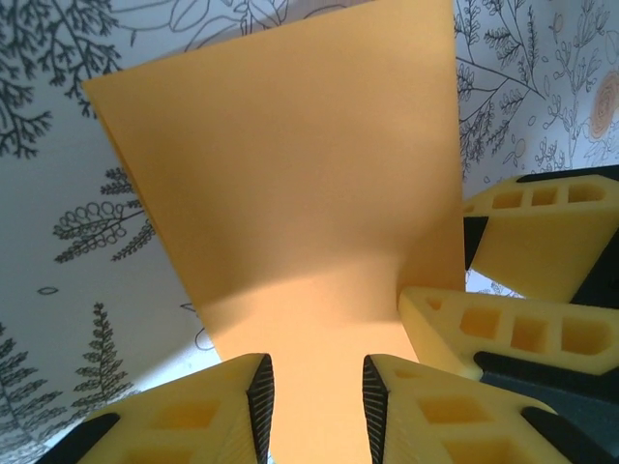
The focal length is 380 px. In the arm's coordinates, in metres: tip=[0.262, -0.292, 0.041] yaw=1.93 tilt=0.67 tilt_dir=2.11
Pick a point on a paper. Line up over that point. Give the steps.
Paper: pixel (290, 193)
Spot straight below the gripper: (269, 327)
Gap right in the image ~ 0.008 m
Gap up in the image ~ 0.040 m
Image right, in the arm's axes = (cos(yaw), sin(yaw)) = (cos(1.93), sin(1.93)) = (-0.352, 0.936)
Image up, in the arm's axes = (-sin(yaw), cos(yaw)) = (-0.936, -0.352)
Move = gap right * image right + gap up * image up = 0.008 * (-0.352, 0.936) + 0.040 * (-0.936, -0.352) = (-0.040, -0.007) m
Goal = tip + move = (0.262, -0.292) + (-0.040, -0.007) = (0.222, -0.299) m
Length of the move = sqrt((-0.040)**2 + (-0.007)**2) = 0.041 m
Lined up already (within 0.02 m)? 0.041 >= 0.02, so no
